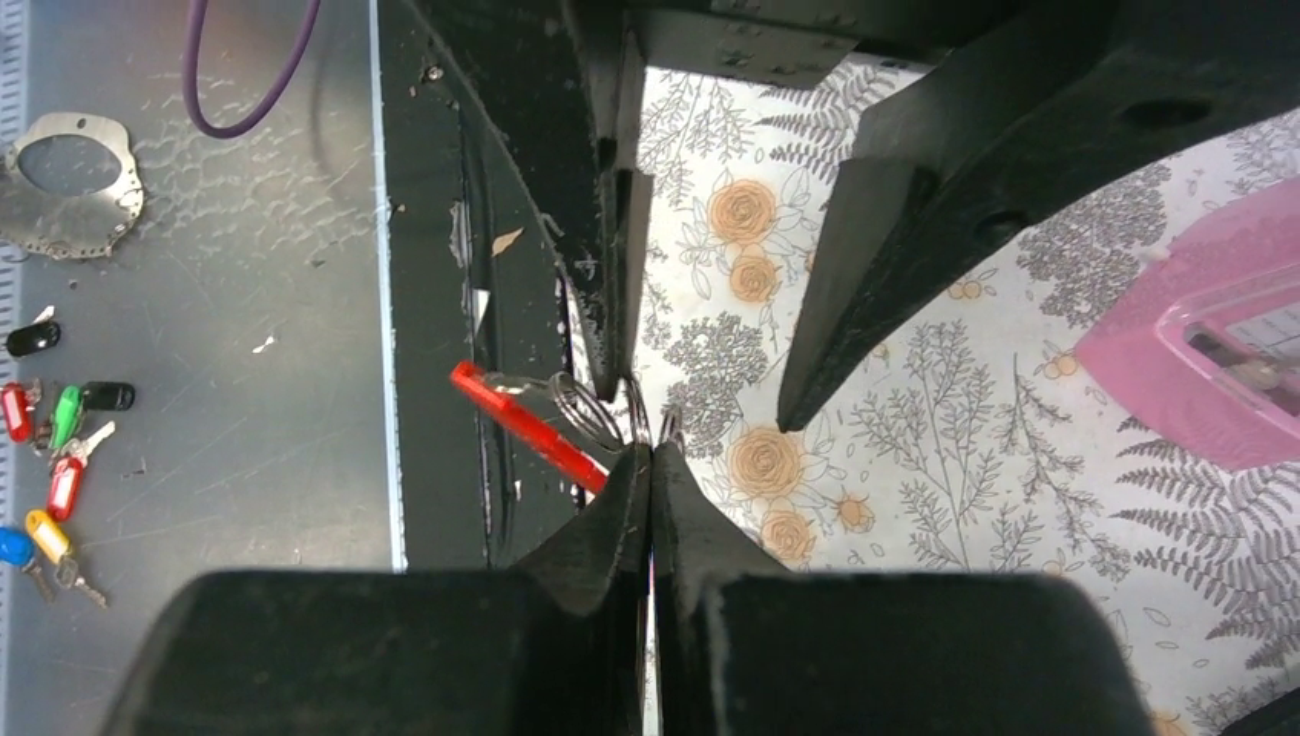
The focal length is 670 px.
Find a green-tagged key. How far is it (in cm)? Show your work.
Position in the image: (69, 399)
Opposite edges: (64, 443), (71, 385)
Size in pixels = √((71 − 64)² + (443 − 385)²) = 58 px
Physical size ≈ 4.4 cm
Distance = focal length × physical size / size in pixels = 670 × 4.4 / 58 = 50.8 cm
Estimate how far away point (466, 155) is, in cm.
44.1
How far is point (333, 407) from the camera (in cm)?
44.5
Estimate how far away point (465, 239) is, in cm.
43.3
